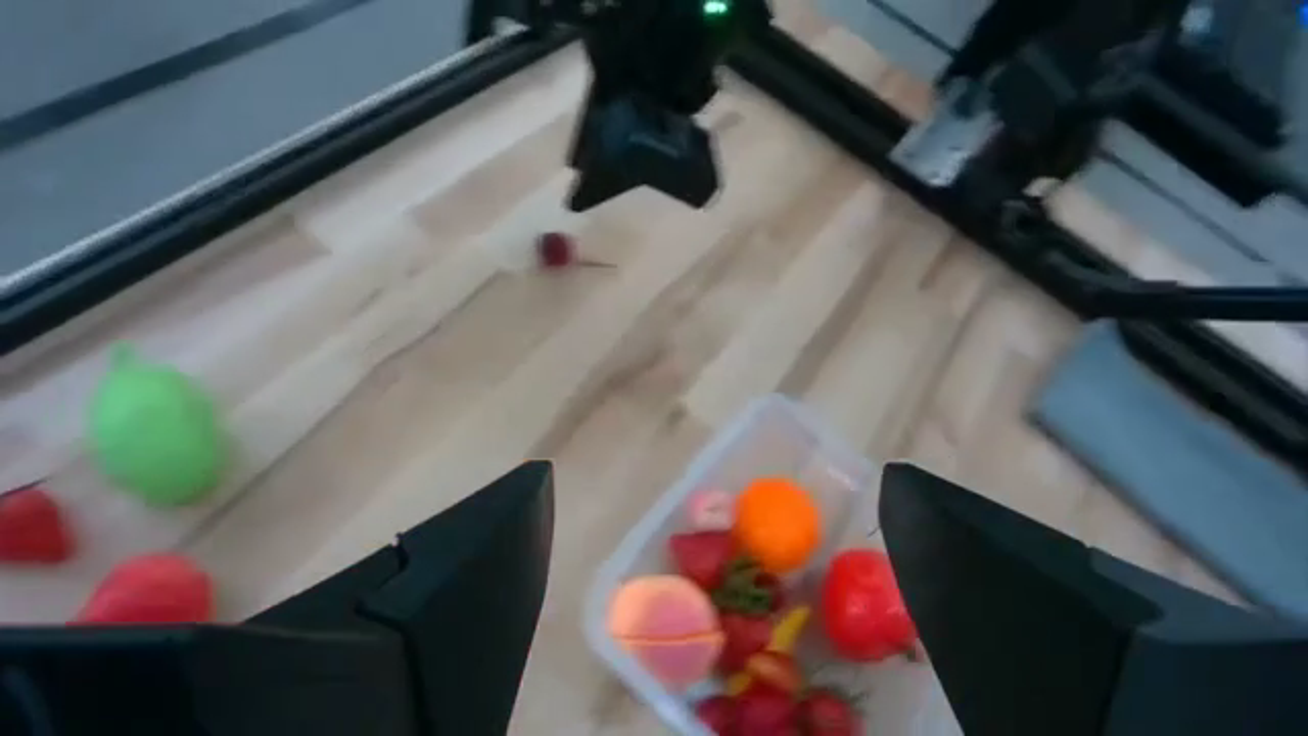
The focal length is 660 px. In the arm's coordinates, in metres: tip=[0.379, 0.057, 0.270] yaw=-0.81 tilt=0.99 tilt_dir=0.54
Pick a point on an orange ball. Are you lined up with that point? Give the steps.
Orange ball: pixel (779, 514)
Where the gripper would land if lowered straight down: (512, 711)
Offset right in the image ≈ 0.125 m
Offset up in the image ≈ 0.095 m
Image right, in the arm's axes = (cos(yaw), sin(yaw)) = (cos(-0.81), sin(-0.81)) = (0.689, -0.724)
Image up, in the arm's axes = (-sin(yaw), cos(yaw)) = (0.724, 0.689)
Move = offset right * image right + offset up * image up = 0.125 * (0.689, -0.724) + 0.095 * (0.724, 0.689) = (0.155, -0.025) m
Goal = tip + move = (0.379, 0.057) + (0.155, -0.025) = (0.534, 0.032) m
Distance to move = sqrt(0.155^2 + (-0.025)^2) = 0.157 m
Lined up (within 0.02 m)? 0.157 >= 0.02, so no
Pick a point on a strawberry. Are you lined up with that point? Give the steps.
Strawberry: pixel (33, 530)
Where the gripper would land if lowered straight down: (512, 711)
Offset right in the image ≈ -0.212 m
Offset up in the image ≈ 0.057 m
Image right, in the arm's axes = (cos(yaw), sin(yaw)) = (cos(-0.81), sin(-0.81)) = (0.689, -0.724)
Image up, in the arm's axes = (-sin(yaw), cos(yaw)) = (0.724, 0.689)
Move = offset right * image right + offset up * image up = -0.212 * (0.689, -0.724) + 0.057 * (0.724, 0.689) = (-0.105, 0.193) m
Goal = tip + move = (0.379, 0.057) + (-0.105, 0.193) = (0.274, 0.250) m
Distance to move = sqrt((-0.105)^2 + 0.193^2) = 0.220 m
Lined up (within 0.02 m)? 0.220 >= 0.02, so no
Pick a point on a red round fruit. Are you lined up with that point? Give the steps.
Red round fruit: pixel (869, 626)
Where the gripper would land if lowered straight down: (512, 711)
Offset right in the image ≈ 0.165 m
Offset up in the image ≈ 0.038 m
Image right, in the arm's axes = (cos(yaw), sin(yaw)) = (cos(-0.81), sin(-0.81)) = (0.689, -0.724)
Image up, in the arm's axes = (-sin(yaw), cos(yaw)) = (0.724, 0.689)
Move = offset right * image right + offset up * image up = 0.165 * (0.689, -0.724) + 0.038 * (0.724, 0.689) = (0.141, -0.093) m
Goal = tip + move = (0.379, 0.057) + (0.141, -0.093) = (0.520, -0.036) m
Distance to move = sqrt(0.141^2 + (-0.093)^2) = 0.169 m
Lined up (within 0.02 m)? 0.169 >= 0.02, so no
